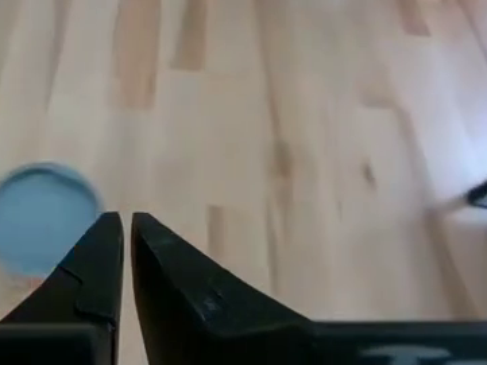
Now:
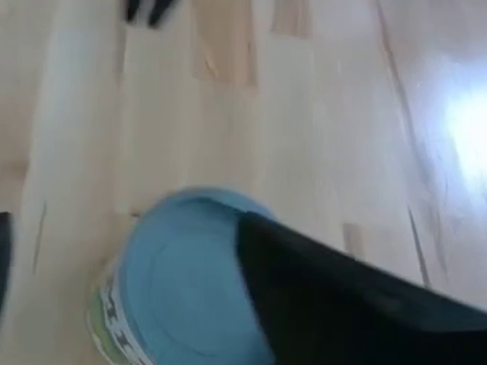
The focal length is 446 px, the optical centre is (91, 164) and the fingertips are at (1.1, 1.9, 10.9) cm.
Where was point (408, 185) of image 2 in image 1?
[268, 178]
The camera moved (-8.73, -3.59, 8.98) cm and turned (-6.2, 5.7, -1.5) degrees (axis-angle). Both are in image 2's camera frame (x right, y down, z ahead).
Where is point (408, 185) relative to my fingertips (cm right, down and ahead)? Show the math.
In image 1: (268, 178)
Lens distortion: small
Corrected for the turn = (268, 178) rotated by (6.2, -5.7, 1.5) degrees = (219, 134)
Parallax in x = 219 − 408 = -189 px
Pixels from centre = 219 − 91 = 128 px
Depth = (focal length × move right − pixels from centre × move ahead) ÷ parallax = (446 × (-8.73) − 128 × 8.98) ÷ (-189) = (-3893.58 − 1149.44) ÷ (-189) = -5043.02 ÷ (-189) = 26.7 cm
Right of the camera ≈ 19.2 cm
Down from the camera ≈ 1.2 cm
From the fingertips = (right, down, depth) − fingertips = (19.2, 1.2, 26.7) − (1.1, 1.9, 10.9) = (18.1, -0.7, 15.8) cm
Would the fingertips close on that exact spot? no
